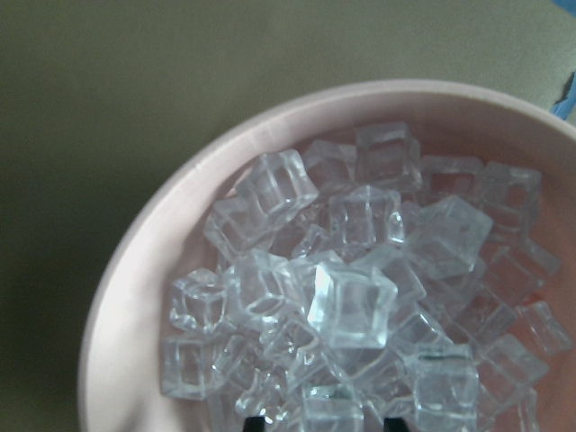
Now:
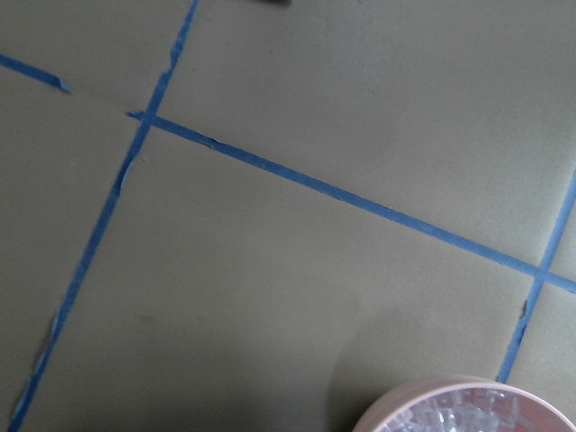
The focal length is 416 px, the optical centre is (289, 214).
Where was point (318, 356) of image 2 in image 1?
[177, 108]
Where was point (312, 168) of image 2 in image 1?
out of view
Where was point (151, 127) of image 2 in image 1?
out of view
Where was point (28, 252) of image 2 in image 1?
out of view
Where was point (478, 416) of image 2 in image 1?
[447, 208]
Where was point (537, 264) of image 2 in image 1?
out of view
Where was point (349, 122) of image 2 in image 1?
out of view
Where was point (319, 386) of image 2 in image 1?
[173, 162]
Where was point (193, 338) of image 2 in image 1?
out of view
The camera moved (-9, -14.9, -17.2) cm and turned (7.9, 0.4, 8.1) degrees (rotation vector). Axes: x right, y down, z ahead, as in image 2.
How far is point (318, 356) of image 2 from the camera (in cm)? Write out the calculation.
In image 1: (177, 108)
Lens distortion: small
With the camera's turn undone = (177, 108) rotated by (-7.9, -0.4, -8.1) degrees = (167, 184)
Disparity in y = 184 - 356 = -172 px
Pixels from centre = 184 - 214 = -30 px
Depth = (focal length · move down - pixels from centre · move ahead) / disparity = (416 · (-14.9) - (-30) · (-17.2)) / (-172) = (-6198.4 - 516) / (-172) = -6714.4 / (-172) = 39.0 cm
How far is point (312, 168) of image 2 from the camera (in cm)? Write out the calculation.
In image 1: out of view, so can't triangulate
Estimated depth ≈ 39.2 cm
